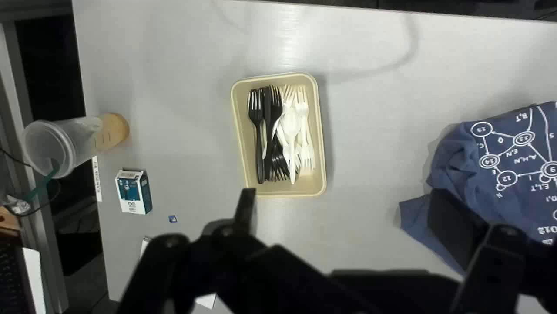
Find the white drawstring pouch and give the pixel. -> I don't see any white drawstring pouch in this image.
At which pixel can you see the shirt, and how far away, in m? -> (513, 204), 0.52 m
